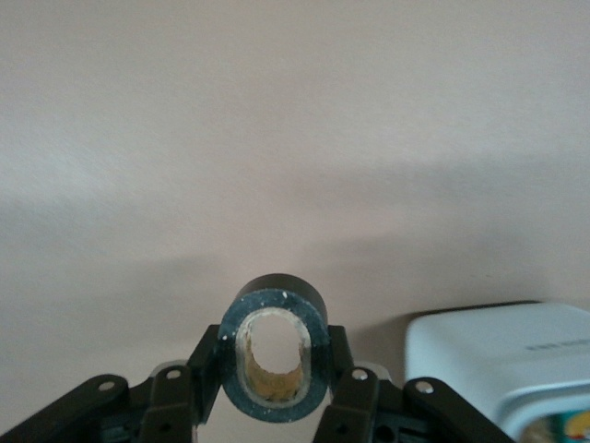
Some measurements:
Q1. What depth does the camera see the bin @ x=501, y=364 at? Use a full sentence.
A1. From where the picture was taken, the bin @ x=501, y=364 is about 19.6 cm away.

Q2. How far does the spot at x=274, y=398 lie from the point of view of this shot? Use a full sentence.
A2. In camera coordinates, the spot at x=274, y=398 has a depth of 14.0 cm.

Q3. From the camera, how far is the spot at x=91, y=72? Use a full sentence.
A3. The camera sees the spot at x=91, y=72 at a depth of 23.5 cm.

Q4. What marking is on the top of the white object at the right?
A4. a small line of dark lettering

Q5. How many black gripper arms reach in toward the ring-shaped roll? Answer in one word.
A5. Two

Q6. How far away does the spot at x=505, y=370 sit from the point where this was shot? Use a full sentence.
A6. The distance between the camera and the spot at x=505, y=370 comes out to 19.0 cm.

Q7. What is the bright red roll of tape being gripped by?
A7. The tape roll isn't bright red but dark, and it is held by a black gripper.

